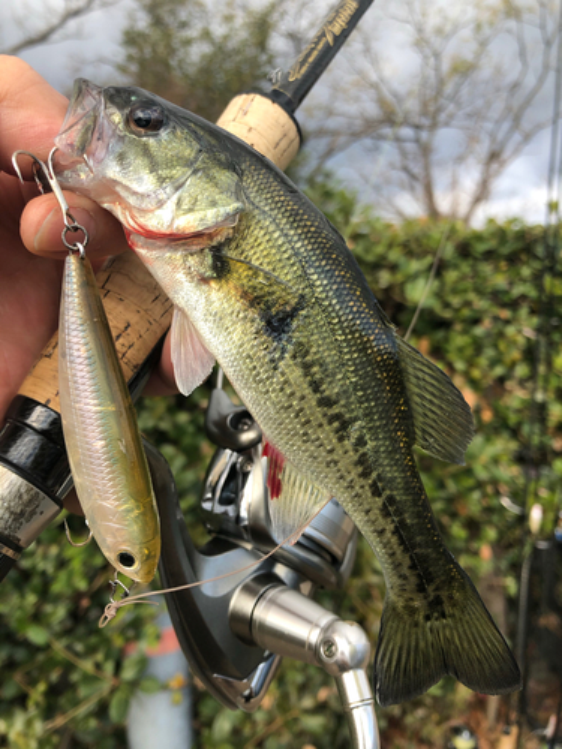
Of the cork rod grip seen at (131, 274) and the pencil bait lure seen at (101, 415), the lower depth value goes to the pencil bait lure.
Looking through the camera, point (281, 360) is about 16.0 cm away.
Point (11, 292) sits 21.7 cm from the camera.
